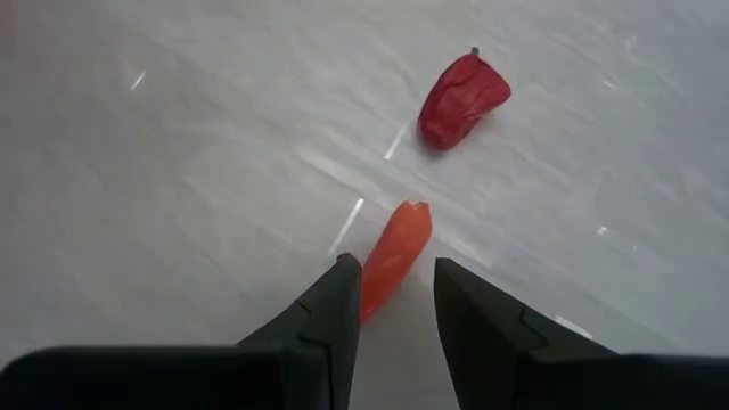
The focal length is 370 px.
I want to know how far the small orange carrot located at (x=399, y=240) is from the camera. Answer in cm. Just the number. 12.4
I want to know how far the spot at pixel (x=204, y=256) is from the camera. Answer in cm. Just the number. 14.3
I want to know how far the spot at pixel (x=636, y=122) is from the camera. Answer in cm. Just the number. 15.3
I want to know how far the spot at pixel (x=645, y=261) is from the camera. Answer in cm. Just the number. 14.3
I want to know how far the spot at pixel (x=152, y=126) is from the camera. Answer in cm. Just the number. 15.2
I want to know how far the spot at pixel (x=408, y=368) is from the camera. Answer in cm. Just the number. 13.6
